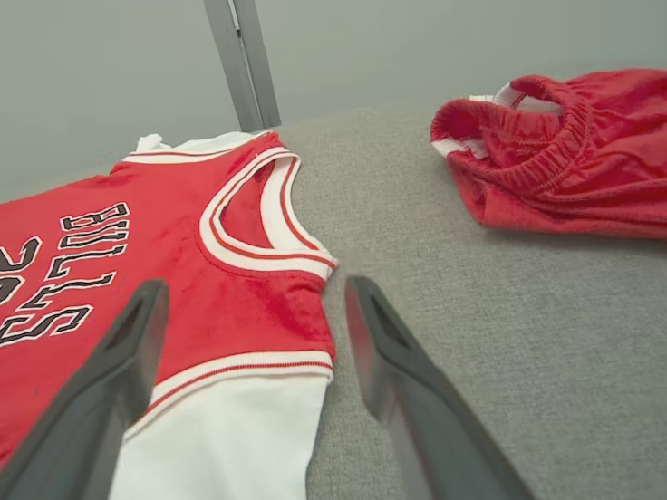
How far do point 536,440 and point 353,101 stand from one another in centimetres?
58.1

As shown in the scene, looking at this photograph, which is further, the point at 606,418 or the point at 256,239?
the point at 256,239

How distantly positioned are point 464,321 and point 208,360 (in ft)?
0.380

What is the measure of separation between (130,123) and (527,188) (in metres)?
0.577

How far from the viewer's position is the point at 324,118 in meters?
0.433

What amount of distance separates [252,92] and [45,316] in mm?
485

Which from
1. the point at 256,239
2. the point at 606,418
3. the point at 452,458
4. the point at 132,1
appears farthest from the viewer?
the point at 132,1

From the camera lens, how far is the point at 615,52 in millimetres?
694

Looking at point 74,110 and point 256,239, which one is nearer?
point 256,239

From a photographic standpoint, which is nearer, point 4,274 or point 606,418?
point 606,418

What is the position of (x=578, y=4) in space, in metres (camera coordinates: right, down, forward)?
(0.316, -0.321, 0.645)

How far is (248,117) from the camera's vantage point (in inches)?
25.77

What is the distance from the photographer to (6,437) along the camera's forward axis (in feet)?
0.576

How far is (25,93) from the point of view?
57.2cm

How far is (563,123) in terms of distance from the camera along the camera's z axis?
242mm

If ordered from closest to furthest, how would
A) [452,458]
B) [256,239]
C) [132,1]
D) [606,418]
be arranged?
[452,458], [606,418], [256,239], [132,1]

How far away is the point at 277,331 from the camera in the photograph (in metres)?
0.212

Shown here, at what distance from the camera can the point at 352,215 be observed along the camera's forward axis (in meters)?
0.283

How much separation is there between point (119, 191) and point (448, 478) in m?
0.353

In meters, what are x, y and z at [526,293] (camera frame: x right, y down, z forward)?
(0.086, 0.020, 0.223)

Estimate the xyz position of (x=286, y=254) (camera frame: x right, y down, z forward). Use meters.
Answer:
(-0.025, 0.002, 0.240)

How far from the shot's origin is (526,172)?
0.229 m

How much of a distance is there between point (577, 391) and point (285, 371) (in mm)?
111
